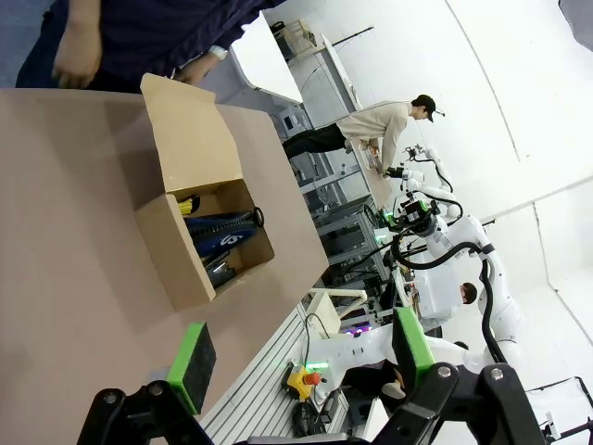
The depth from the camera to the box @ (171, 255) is 1.7 feet.
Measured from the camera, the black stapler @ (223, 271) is 2.2 feet away.
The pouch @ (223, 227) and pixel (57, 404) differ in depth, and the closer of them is pixel (57, 404).
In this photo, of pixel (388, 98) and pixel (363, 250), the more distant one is pixel (388, 98).
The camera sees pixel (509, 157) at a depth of 11.6 feet.
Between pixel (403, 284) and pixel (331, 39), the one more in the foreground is pixel (403, 284).
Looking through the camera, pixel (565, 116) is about 9.9 feet away.
